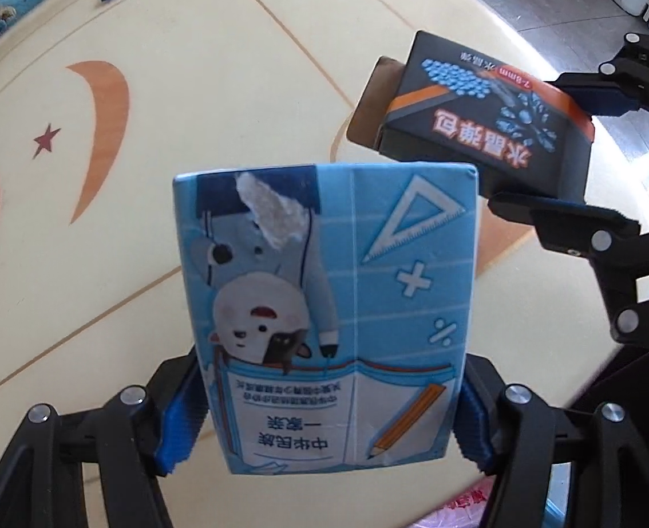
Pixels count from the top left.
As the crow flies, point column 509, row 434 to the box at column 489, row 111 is 10.6 cm.
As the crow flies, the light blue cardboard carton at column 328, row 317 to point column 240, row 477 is 17.1 cm.
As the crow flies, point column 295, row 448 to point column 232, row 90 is 24.8 cm.
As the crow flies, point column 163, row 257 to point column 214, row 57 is 17.3 cm.
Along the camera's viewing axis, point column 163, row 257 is 21.2 cm out.
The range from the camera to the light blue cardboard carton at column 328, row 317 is 7.2 cm.
